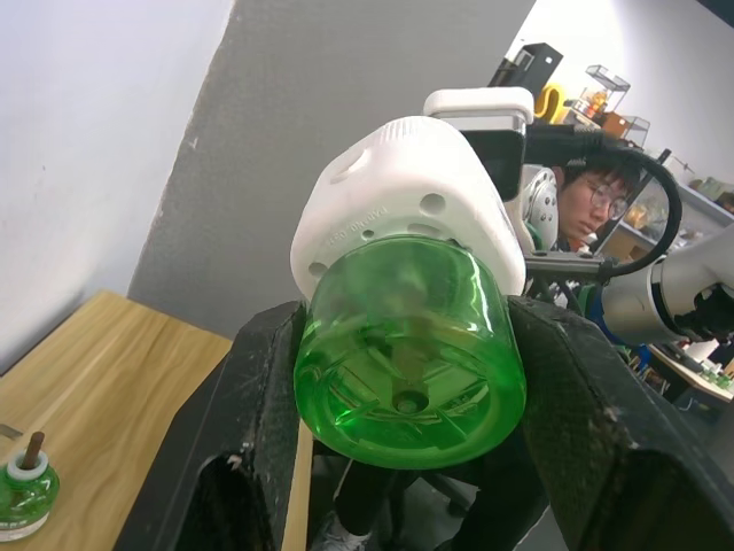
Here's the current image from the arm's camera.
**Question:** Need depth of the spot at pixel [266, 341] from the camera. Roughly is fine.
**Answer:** 0.08 m

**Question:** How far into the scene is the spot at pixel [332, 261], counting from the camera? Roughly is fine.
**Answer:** 0.11 m

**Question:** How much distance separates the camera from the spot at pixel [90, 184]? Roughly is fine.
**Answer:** 0.46 m

